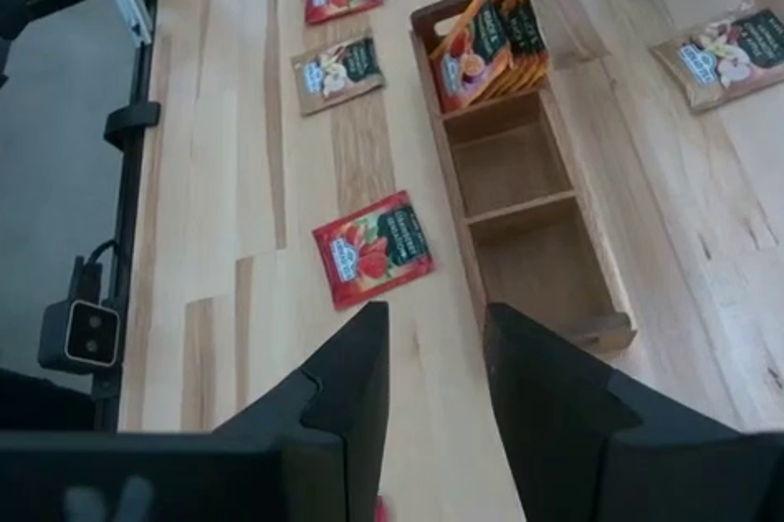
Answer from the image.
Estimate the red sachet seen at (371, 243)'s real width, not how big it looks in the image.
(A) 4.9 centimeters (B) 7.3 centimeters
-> (B) 7.3 centimeters
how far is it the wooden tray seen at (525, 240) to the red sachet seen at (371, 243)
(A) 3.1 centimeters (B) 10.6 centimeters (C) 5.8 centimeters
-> (B) 10.6 centimeters
